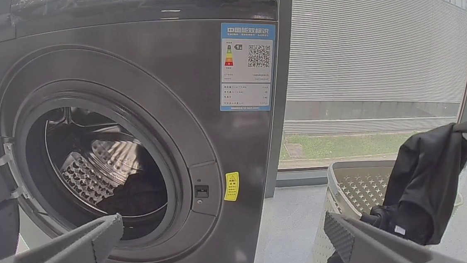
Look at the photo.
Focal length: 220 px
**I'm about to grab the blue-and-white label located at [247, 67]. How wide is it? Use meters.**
0.064m or so.

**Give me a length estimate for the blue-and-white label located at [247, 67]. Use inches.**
Estimated 4.4in.

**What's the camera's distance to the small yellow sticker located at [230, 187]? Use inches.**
Depth: 12.5in.

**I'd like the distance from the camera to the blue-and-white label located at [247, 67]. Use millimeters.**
Its depth is about 264mm.

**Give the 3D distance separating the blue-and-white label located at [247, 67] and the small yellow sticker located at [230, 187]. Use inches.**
Around 7.1in, point to point.

